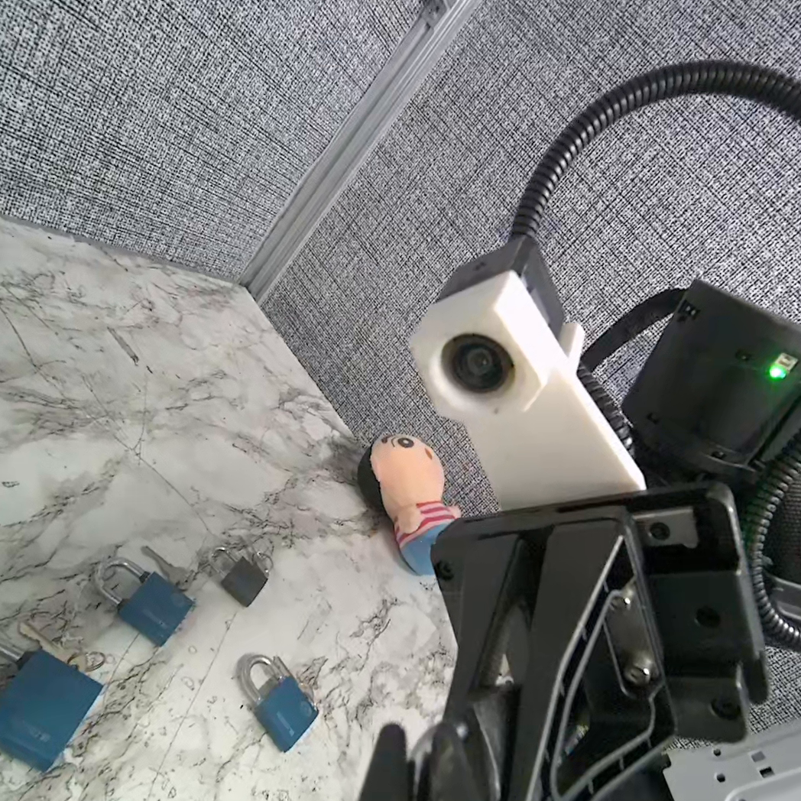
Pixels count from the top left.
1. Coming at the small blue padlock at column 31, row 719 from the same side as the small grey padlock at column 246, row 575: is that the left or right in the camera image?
right
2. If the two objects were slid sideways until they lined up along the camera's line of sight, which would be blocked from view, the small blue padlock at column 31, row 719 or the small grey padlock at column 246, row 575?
the small grey padlock
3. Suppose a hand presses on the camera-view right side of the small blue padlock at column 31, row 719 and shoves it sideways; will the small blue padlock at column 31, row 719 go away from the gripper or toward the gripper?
away from the gripper
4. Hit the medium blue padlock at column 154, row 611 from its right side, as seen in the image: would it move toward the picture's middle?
no
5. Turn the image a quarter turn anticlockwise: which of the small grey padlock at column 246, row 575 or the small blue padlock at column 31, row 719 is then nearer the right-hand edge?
the small blue padlock
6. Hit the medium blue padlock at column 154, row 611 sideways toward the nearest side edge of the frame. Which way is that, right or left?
left
